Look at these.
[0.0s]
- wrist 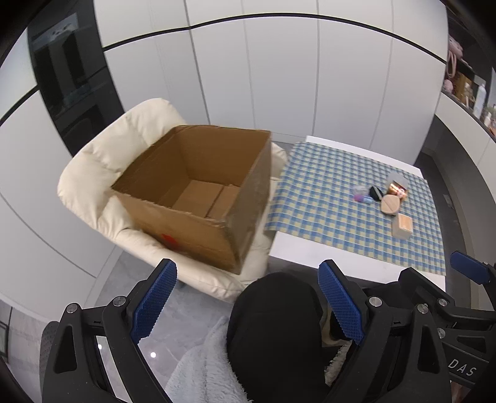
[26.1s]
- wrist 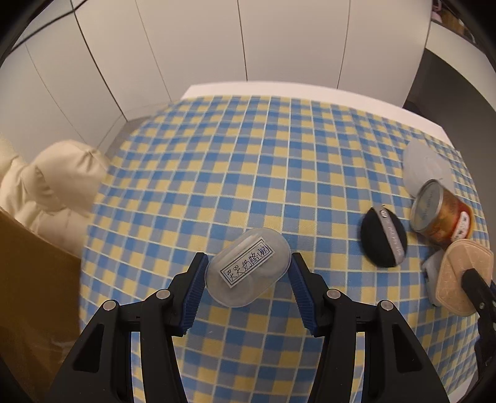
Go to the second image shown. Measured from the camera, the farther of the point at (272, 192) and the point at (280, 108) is the point at (280, 108).
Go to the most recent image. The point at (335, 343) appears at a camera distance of 4.6 centimeters.
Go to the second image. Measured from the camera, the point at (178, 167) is 19.2 centimeters away.
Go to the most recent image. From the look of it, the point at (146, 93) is 86.4 centimeters from the camera.
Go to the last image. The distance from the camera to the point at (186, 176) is 18.6 centimeters.
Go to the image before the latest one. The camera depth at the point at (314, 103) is 109.5 centimeters.
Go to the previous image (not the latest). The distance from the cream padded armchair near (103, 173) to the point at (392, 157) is 171.3 centimeters.
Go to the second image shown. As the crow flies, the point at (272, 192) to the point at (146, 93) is 115.3 centimeters.
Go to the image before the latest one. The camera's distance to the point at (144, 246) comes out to 37.1 centimeters.
